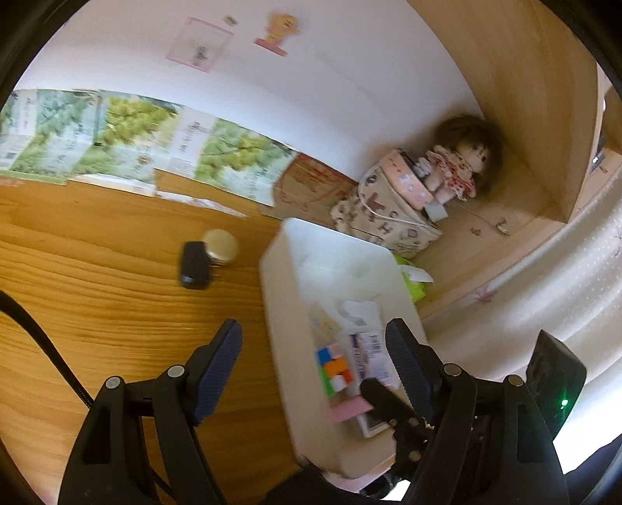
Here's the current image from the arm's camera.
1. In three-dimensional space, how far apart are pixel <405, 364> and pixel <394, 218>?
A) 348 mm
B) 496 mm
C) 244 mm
A
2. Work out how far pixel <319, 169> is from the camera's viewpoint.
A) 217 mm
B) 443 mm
B
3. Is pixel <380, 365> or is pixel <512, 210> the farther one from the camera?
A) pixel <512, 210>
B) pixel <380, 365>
A
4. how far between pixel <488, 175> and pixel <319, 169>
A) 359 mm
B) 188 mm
A
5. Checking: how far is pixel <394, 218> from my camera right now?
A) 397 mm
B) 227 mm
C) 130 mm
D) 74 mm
A
